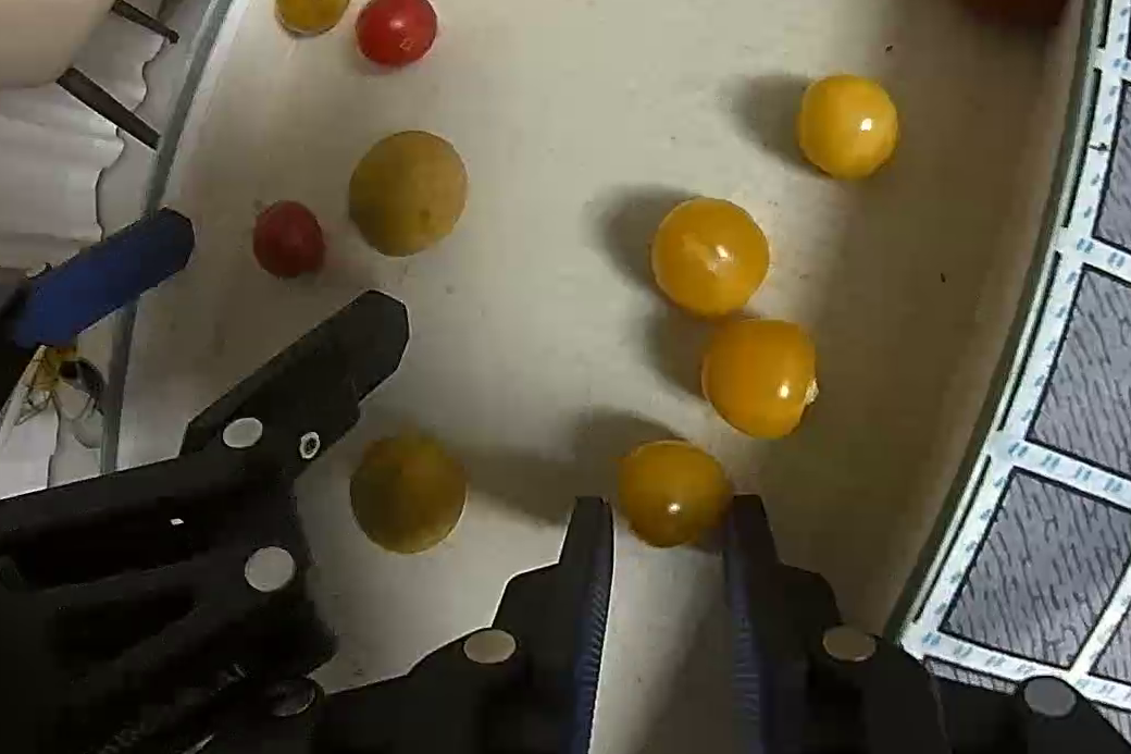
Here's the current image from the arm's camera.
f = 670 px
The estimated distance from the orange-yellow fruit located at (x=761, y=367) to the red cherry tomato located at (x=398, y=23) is 11.5 centimeters.
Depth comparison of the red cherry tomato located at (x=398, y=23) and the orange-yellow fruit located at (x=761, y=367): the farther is the red cherry tomato.
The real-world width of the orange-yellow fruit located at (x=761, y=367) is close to 1.9 centimeters.
